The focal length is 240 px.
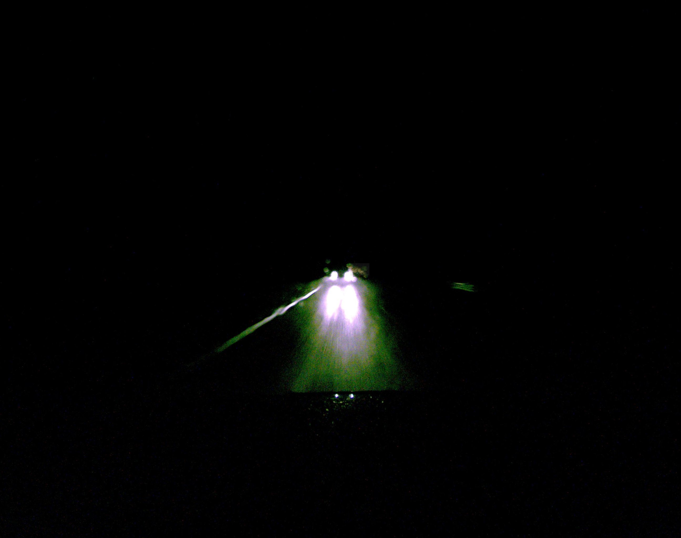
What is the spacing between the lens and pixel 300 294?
575 inches

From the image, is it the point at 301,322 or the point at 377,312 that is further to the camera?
the point at 377,312

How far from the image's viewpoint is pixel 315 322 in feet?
25.0

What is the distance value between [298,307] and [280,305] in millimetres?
888

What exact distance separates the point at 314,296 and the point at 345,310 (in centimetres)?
534

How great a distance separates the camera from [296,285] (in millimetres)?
18468

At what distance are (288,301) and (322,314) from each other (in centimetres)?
318

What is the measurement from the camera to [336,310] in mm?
9515

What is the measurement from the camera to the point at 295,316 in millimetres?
8711

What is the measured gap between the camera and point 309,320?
7.98 meters

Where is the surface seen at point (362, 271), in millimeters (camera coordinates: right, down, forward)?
(5693, -141, 65107)

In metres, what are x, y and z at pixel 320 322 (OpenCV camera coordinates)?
(-0.67, 1.61, 7.61)

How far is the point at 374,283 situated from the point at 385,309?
15769 millimetres

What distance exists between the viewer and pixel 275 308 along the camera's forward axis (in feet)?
31.1

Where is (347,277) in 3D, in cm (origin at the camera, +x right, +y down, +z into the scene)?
(60, 60, 2635)

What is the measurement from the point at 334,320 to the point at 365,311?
217cm

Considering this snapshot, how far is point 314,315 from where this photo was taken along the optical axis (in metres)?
8.93

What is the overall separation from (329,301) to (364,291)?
592 centimetres

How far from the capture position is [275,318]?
828 centimetres
